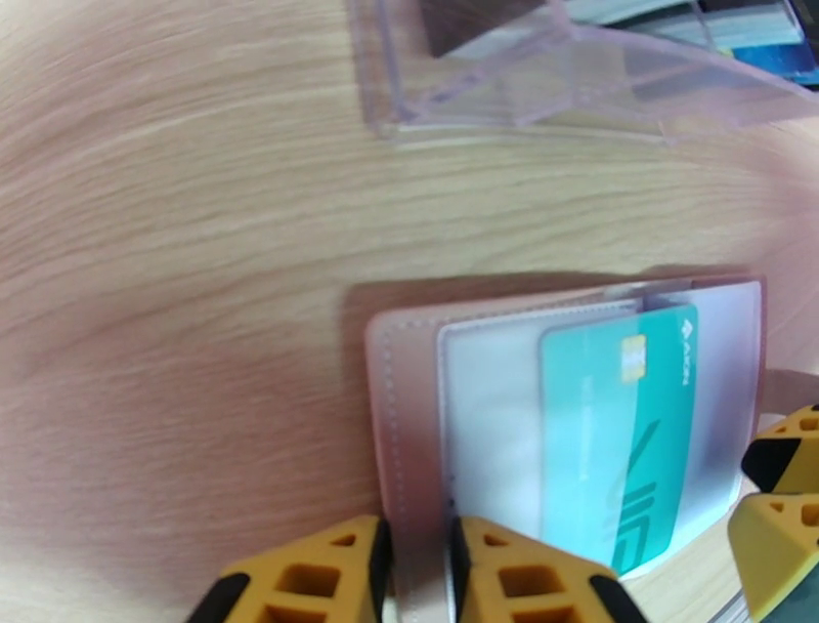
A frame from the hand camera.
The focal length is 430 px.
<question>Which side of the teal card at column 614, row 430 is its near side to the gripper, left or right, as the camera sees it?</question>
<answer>left</answer>
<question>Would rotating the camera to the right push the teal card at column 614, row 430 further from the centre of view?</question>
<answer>no</answer>
